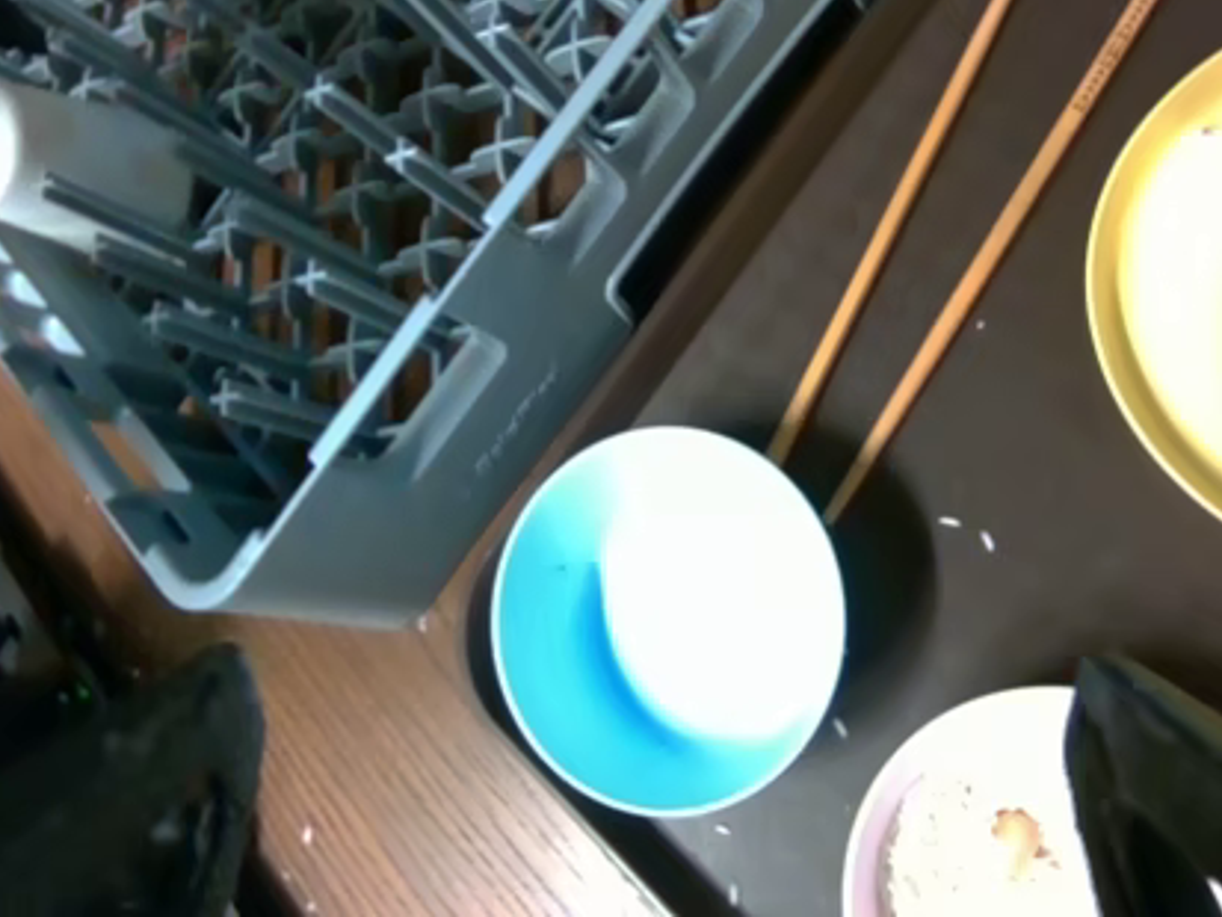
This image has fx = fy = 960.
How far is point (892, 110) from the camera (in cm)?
36.0
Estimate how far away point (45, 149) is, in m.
0.414
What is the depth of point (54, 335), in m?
0.420
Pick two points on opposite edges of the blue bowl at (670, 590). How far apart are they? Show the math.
Physical size ~ 11.8 cm
Edges: (667, 430), (667, 814)
Apparent size = 814 - 430 = 384 px
